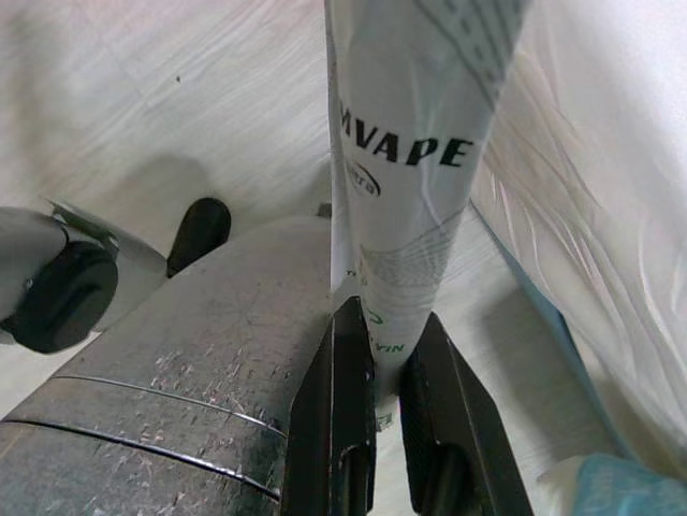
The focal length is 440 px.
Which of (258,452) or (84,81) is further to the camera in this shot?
(84,81)

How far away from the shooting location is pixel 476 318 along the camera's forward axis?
631mm

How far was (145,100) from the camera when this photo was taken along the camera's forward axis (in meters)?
0.609

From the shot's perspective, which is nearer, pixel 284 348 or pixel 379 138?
pixel 379 138

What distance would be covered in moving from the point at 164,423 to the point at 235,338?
2.6 cm

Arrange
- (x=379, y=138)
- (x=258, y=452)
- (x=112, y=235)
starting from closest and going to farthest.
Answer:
(x=379, y=138), (x=258, y=452), (x=112, y=235)

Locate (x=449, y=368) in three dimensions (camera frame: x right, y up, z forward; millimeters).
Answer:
(18, -20, 75)

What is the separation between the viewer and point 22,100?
0.622m

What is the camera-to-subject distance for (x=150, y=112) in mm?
611

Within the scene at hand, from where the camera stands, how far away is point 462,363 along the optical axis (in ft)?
0.259

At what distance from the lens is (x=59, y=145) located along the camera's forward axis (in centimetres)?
62.6

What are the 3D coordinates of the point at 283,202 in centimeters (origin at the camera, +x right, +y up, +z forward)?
(-8.3, 6.8, 62.0)

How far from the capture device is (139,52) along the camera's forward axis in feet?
1.969

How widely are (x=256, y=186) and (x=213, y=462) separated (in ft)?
1.772

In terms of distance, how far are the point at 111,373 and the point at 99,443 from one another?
0.016m

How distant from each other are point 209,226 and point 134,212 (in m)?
0.113

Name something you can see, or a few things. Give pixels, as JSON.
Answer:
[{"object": "white printed tube", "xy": [413, 161]}]

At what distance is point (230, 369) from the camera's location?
0.106 meters
